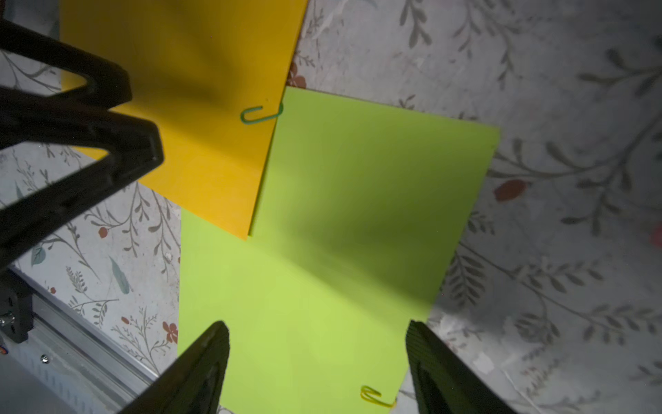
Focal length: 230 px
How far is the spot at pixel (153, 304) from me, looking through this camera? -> It's roughly 17.1 cm from the lens.
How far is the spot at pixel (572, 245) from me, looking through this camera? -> It's roughly 9.0 cm from the lens.
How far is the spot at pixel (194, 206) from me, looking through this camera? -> It's roughly 13.8 cm from the lens.
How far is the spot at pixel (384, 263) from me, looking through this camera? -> It's roughly 11.4 cm from the lens.
